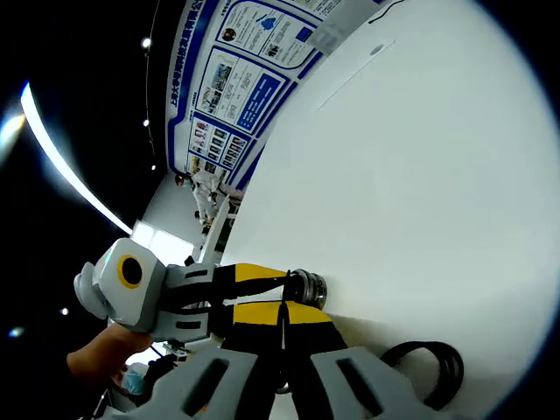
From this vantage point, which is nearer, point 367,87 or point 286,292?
point 286,292

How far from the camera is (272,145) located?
2.261ft

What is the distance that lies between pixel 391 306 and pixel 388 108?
185 mm

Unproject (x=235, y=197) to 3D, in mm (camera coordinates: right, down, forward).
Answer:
(-617, -248, 2337)

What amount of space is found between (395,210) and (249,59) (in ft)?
7.73

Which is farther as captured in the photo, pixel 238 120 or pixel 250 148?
pixel 250 148

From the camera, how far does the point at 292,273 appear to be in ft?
0.51

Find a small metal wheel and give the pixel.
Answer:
(308, 285)

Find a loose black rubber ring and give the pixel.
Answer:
[428, 362]

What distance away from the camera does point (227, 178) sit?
3879 mm

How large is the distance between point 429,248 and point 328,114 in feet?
1.00

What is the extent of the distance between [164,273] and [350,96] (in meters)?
0.36

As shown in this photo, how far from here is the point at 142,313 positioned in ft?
0.34

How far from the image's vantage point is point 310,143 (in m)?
0.32

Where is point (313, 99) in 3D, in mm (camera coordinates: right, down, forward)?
(87, -337, 452)

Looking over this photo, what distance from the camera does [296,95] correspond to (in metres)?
0.84

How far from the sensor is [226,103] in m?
2.19

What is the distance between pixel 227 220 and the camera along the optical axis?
2121mm
